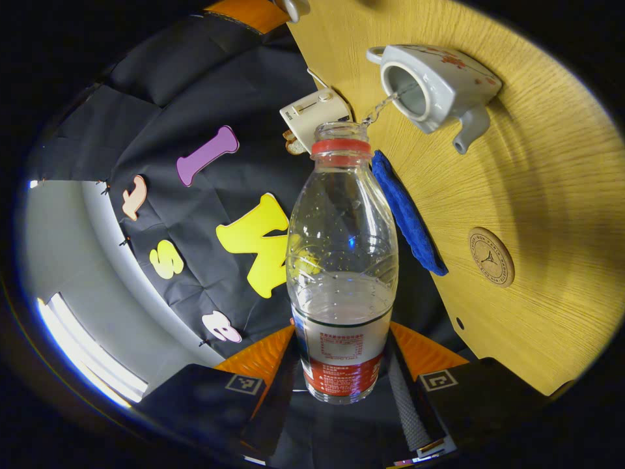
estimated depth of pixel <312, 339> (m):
0.094
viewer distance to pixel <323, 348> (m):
0.091
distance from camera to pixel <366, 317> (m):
0.087
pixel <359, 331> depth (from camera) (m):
0.087
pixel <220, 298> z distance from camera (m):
0.798
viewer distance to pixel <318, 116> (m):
0.376
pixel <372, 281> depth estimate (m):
0.088
